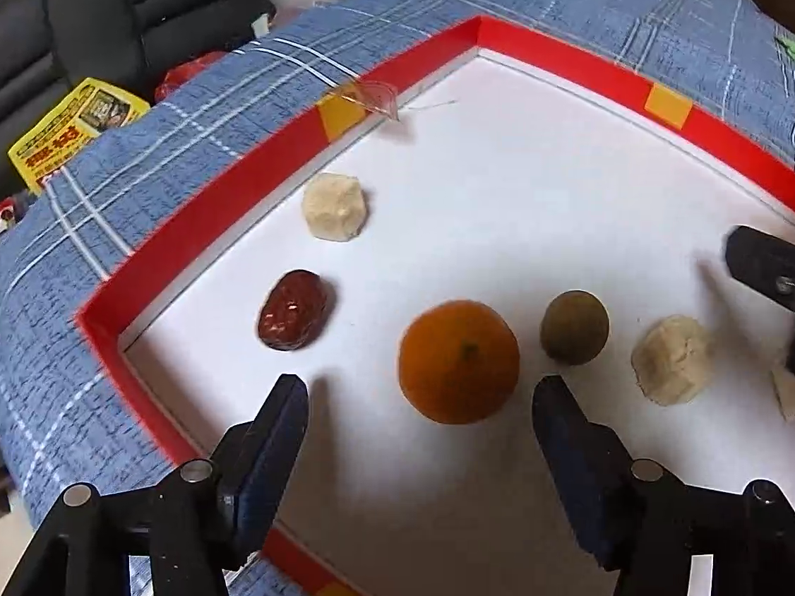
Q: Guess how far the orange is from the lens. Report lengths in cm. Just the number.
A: 10.3
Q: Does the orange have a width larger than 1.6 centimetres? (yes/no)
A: yes
